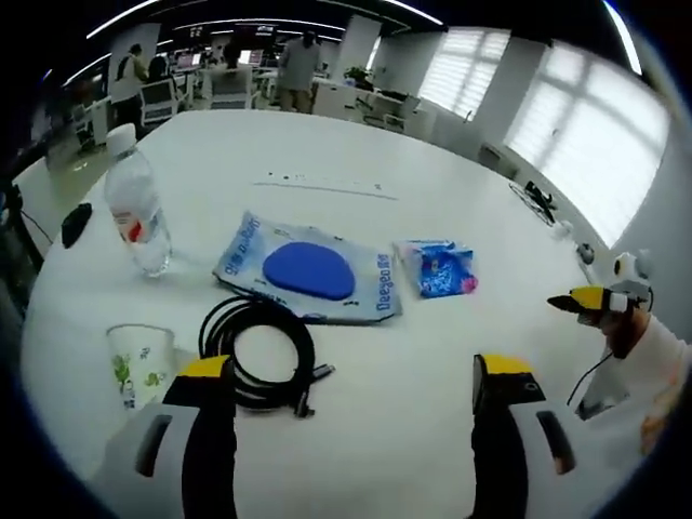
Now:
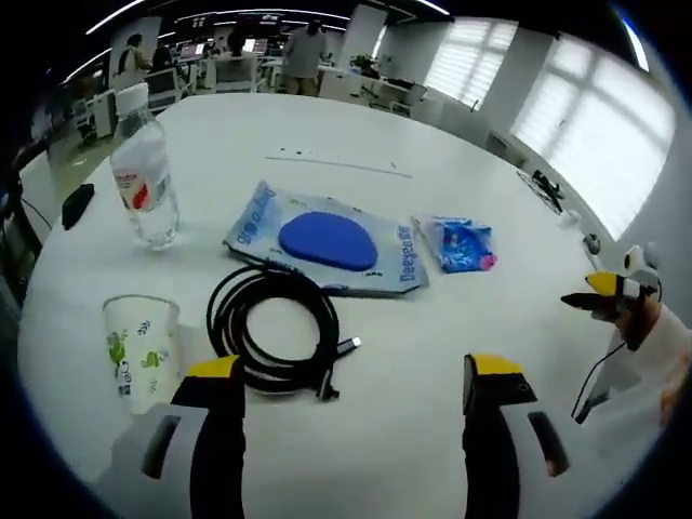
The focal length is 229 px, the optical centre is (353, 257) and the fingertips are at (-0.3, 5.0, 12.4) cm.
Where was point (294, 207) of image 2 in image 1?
[278, 237]
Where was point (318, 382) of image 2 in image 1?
[296, 401]
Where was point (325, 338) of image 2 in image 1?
[302, 363]
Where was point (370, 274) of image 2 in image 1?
[347, 303]
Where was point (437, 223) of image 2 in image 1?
[416, 250]
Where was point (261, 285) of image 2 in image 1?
[246, 314]
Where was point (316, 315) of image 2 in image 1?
[295, 342]
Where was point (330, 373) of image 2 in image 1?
[306, 394]
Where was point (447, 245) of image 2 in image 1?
[426, 271]
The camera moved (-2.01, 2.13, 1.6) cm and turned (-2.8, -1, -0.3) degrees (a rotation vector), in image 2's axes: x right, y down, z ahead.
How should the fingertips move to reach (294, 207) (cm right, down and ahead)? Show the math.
Same point in image 1: (278, 237)
Lens distortion: too large to triangulate
Estimated depth ≈ 27.1 cm
Right of the camera ≈ -7.3 cm
Down from the camera ≈ -6.3 cm
From the fingertips = (right, down, depth) - fingertips = (-7.3, -6.3, 27.1) - (-0.3, 5.0, 12.4) = (-7.0, -11.3, 14.7) cm
Would closing now pinch that exact spot? no
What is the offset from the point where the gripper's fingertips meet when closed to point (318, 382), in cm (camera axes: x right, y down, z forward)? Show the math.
Same point in image 1: (296, 401)
Lens distortion: too large to triangulate
Estimated depth ≈ 15.7 cm
Right of the camera ≈ -2.7 cm
Down from the camera ≈ 9.6 cm
From the fingertips = (right, down, depth) - fingertips = (-2.7, 9.6, 15.7) - (-0.3, 5.0, 12.4) = (-2.4, 4.6, 3.3) cm
Would closing now pinch that exact spot? no
